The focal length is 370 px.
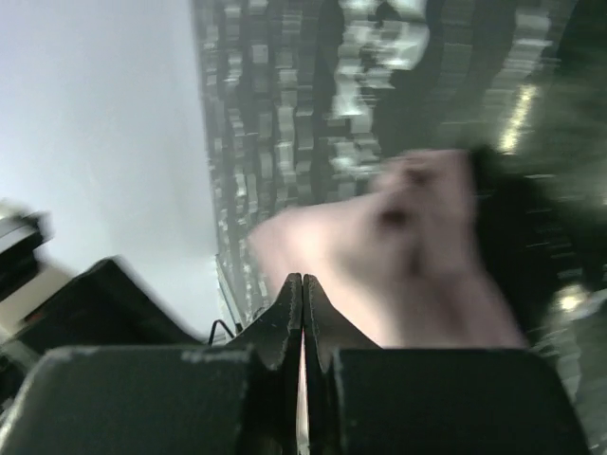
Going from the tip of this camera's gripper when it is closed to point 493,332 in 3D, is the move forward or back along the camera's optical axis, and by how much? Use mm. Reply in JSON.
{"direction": "back", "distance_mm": 23}

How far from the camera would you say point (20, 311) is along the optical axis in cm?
24.0

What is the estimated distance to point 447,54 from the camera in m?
0.130

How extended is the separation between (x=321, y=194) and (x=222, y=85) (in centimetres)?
27.8

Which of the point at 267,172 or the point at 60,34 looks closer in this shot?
the point at 267,172

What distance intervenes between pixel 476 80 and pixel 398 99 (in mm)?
42

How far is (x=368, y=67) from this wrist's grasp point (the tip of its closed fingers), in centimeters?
10.4

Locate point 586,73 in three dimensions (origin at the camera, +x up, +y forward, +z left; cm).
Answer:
(3.9, 9.1, -7.0)

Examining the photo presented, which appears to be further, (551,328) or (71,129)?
(71,129)

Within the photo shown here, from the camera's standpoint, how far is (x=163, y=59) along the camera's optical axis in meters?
0.620

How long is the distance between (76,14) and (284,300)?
65.0cm

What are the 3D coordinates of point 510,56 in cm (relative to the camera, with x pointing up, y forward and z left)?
(5.2, 10.8, -6.0)

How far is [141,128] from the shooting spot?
0.668m

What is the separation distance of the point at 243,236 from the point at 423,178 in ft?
1.379

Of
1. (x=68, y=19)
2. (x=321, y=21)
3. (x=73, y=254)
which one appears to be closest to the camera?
(x=321, y=21)

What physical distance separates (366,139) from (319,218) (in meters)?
0.052

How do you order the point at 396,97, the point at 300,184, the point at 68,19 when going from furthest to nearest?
the point at 68,19 > the point at 300,184 > the point at 396,97

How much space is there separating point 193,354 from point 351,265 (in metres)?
0.115

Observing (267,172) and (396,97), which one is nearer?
(396,97)

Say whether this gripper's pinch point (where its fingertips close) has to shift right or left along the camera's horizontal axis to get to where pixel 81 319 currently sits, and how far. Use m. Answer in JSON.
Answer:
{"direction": "left", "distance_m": 0.155}

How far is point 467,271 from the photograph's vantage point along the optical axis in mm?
132

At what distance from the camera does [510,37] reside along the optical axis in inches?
4.22

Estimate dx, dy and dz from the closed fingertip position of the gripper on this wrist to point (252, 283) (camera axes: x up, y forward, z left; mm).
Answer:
(-58, 398, 78)

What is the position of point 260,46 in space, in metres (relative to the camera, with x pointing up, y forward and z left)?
(0.152, 0.303, 0.039)

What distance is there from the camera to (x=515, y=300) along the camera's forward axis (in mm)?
125

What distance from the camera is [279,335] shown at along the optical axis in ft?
0.276

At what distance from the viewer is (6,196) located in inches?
25.42
